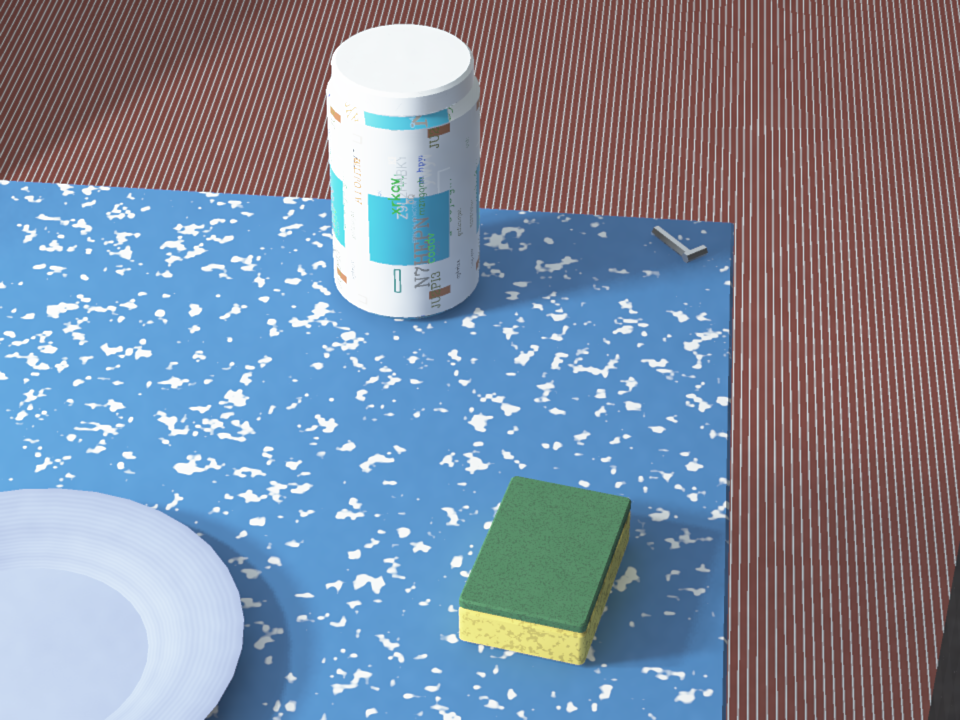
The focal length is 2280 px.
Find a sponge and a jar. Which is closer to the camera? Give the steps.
Sponge: pixel (545, 570), depth ~ 109.6 cm
Jar: pixel (404, 170), depth ~ 123.4 cm
Compare the depths: 109.6 < 123.4
Answer: sponge
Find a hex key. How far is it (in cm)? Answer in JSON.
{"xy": [679, 246], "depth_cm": 135.2}
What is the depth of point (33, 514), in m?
1.149
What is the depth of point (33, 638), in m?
1.092
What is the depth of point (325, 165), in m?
2.965
